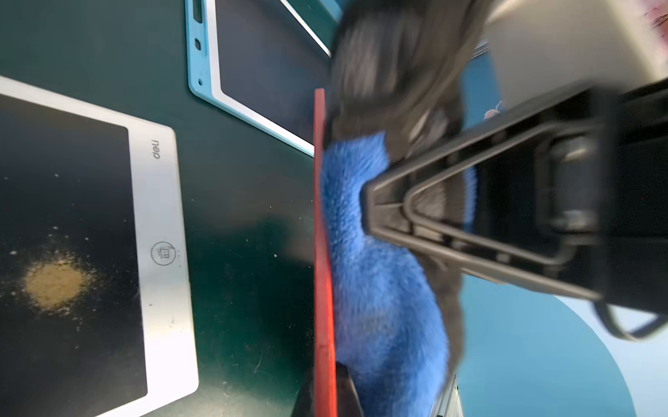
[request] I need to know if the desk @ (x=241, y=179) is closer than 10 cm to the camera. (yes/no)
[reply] no
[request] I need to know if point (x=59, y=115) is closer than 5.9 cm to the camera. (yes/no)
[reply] no
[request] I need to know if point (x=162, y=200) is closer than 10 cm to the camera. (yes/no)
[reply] no
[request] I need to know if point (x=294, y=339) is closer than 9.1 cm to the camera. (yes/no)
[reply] no
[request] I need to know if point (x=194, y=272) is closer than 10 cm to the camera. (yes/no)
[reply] no
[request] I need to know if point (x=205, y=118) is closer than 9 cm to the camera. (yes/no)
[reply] no
